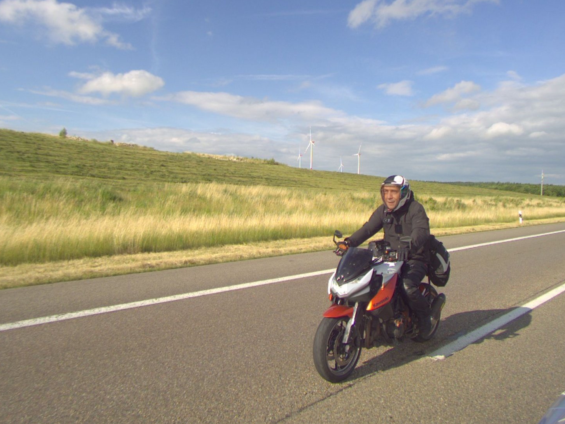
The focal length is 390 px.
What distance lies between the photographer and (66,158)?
41304 mm

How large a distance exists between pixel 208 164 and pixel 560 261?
5767 cm

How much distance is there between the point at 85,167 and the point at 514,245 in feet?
122

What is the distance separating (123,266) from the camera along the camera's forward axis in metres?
9.28

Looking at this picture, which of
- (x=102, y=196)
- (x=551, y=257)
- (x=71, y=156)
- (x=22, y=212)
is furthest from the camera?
(x=71, y=156)

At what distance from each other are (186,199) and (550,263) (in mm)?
22769

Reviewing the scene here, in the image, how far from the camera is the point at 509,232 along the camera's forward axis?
20.2 m

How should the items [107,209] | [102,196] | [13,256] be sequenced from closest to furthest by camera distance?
[13,256] < [107,209] < [102,196]

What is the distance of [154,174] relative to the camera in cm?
4290

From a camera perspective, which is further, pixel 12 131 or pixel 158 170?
pixel 12 131

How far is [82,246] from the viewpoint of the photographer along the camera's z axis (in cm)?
1087

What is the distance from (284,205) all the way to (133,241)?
2158 centimetres

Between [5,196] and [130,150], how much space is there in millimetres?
48784

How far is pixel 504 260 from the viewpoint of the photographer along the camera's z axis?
10.2 m

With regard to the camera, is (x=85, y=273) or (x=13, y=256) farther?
(x=13, y=256)

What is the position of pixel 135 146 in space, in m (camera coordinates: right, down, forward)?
(-30.37, -13.00, 77.66)

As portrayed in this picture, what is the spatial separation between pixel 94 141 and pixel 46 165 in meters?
45.6

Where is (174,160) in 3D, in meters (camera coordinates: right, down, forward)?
(-17.39, -8.01, 61.30)

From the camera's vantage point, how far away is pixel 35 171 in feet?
103

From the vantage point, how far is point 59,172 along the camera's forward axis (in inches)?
1297

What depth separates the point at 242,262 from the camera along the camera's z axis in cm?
1003

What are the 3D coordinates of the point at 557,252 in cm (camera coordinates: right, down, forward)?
(824, 117, 1205)

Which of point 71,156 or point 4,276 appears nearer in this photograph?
point 4,276
